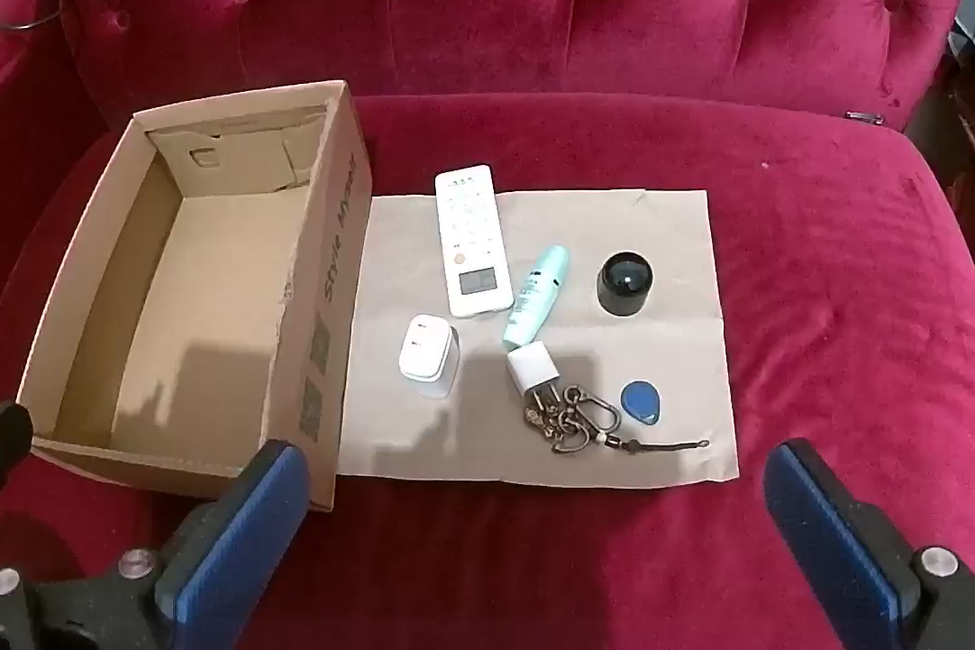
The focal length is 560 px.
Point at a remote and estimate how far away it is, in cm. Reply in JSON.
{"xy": [470, 239], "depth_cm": 43.3}
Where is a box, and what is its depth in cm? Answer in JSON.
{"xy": [100, 380], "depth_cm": 34.0}
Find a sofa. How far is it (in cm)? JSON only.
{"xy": [867, 290], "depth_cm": 43.7}
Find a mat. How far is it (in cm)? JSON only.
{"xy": [677, 245], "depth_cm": 44.5}
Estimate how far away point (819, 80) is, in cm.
54.9
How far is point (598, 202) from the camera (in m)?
0.468
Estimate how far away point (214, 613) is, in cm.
6.3
